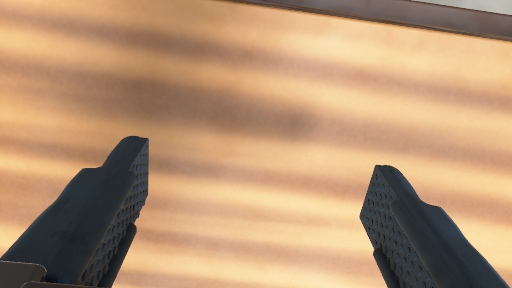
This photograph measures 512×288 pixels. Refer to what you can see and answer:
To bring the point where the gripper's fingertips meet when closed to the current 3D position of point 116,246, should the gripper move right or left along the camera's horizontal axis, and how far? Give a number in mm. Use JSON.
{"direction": "left", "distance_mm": 47}

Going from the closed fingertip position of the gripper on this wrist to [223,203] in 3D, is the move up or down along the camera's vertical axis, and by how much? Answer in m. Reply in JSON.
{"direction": "down", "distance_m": 0.029}

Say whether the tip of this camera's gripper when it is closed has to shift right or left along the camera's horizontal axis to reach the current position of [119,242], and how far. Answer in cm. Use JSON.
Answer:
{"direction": "left", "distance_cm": 4.8}

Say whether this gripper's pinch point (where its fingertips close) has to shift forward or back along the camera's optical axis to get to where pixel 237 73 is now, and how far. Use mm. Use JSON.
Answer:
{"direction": "forward", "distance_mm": 68}

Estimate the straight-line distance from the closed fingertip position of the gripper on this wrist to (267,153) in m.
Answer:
0.092

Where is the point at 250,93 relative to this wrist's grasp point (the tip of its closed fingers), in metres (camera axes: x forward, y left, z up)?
(0.073, 0.005, 0.048)

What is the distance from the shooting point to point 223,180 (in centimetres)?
25.3

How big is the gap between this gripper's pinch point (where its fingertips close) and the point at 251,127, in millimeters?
87

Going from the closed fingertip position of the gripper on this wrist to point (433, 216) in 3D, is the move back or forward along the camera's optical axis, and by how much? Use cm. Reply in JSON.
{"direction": "back", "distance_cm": 3.7}

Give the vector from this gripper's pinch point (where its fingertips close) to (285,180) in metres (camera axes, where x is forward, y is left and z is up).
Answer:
(0.101, -0.019, -0.011)

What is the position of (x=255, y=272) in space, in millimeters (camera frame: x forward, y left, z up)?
(290, 0, -106)

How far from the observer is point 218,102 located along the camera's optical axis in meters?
0.228

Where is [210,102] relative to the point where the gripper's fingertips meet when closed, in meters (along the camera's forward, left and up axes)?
(0.075, 0.031, 0.042)

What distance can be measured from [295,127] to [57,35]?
0.157m

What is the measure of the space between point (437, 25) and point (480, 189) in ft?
0.415

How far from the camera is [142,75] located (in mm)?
220

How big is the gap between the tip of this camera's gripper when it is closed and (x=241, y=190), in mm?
106

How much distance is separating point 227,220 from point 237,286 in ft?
0.225

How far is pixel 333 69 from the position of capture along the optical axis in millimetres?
220

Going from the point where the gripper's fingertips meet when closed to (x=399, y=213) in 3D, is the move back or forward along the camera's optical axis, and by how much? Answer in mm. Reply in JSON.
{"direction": "back", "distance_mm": 33}
